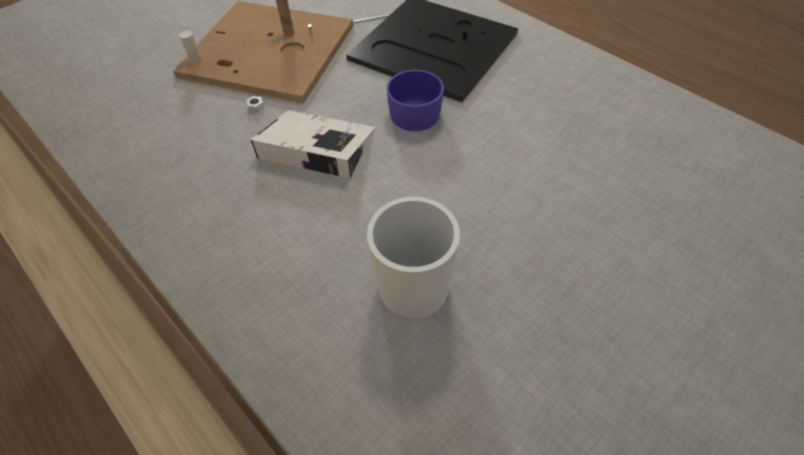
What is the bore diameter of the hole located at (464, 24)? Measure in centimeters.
2.2cm
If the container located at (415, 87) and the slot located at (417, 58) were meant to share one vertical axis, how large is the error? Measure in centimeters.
10.4cm
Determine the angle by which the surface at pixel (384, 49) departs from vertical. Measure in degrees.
89°
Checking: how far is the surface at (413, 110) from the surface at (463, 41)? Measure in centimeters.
19.4cm
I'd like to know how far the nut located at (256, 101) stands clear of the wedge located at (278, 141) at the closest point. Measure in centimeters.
3.2cm
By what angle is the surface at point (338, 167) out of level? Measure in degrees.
90°
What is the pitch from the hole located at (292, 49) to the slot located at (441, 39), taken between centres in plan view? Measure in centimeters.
21.3cm
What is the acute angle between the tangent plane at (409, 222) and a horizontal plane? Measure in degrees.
87°
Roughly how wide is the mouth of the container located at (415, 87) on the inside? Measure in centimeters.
6.5cm
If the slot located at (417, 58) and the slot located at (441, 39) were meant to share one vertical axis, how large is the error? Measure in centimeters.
5.8cm
